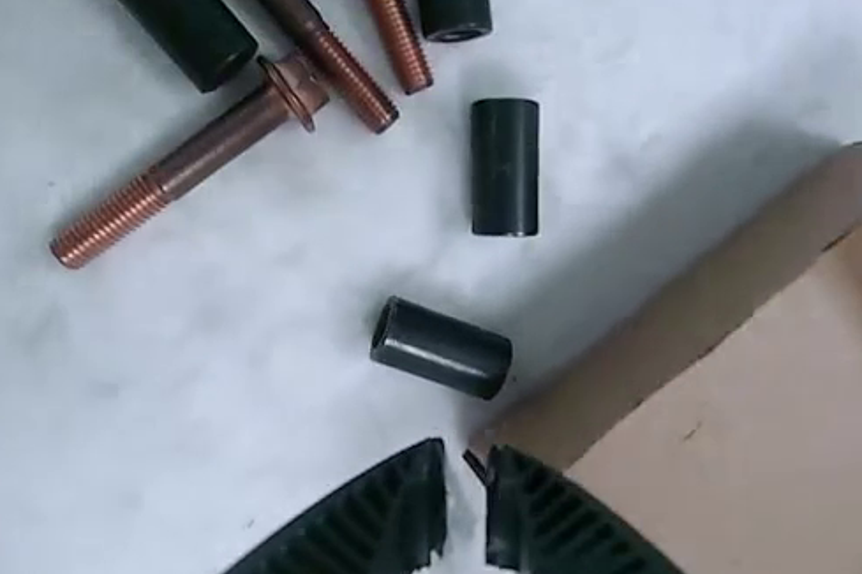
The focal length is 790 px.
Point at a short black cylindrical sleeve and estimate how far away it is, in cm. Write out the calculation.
Position in the image: (439, 347)
Edge pixels: (376, 325), (506, 373)
Apparent span = √((506 − 376)² + (373 − 325)²) = 139 px
Real span ≈ 3.6 cm
Depth = focal length × real span / apparent span = 790 × 3.6 / 139 = 20.5 cm
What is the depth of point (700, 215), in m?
0.235
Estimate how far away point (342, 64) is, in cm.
19.3
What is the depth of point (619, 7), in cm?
22.1
